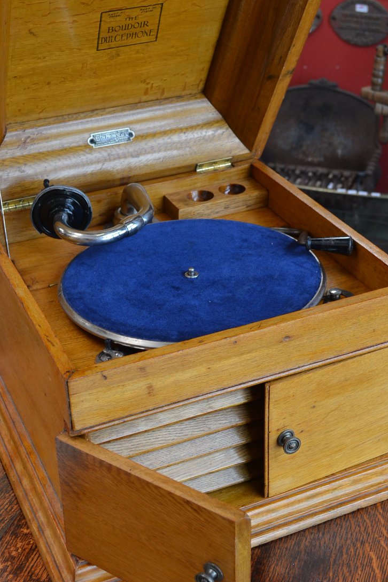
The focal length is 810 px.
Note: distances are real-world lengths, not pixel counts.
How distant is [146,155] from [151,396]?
0.71 meters

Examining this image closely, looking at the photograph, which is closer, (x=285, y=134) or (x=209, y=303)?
(x=209, y=303)

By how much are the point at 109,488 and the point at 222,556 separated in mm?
178

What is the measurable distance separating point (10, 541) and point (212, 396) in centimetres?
40

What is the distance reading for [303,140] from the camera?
4.26 meters

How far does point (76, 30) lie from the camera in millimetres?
1471

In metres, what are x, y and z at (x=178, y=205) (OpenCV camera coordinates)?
(-0.03, -0.18, 1.66)

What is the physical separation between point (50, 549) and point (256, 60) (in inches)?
39.7

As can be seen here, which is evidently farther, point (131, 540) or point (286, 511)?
point (286, 511)

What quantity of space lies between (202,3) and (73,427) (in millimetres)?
922

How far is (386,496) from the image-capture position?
4.33 ft

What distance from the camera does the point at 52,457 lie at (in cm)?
122

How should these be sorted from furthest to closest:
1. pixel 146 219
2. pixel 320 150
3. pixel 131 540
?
pixel 320 150, pixel 146 219, pixel 131 540

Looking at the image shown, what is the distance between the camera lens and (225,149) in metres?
1.72

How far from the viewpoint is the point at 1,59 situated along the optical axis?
1.41 meters

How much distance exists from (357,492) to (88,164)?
81 centimetres

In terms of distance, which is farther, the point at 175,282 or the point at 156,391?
the point at 175,282

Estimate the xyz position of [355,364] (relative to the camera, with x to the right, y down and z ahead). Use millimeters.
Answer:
(245, 112, 1235)

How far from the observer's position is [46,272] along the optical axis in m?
1.49

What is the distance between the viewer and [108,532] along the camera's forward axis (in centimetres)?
106

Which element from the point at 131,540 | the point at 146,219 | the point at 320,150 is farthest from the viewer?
the point at 320,150

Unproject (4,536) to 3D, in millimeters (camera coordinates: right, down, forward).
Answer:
(-296, 382, 1282)

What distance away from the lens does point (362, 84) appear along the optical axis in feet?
14.0
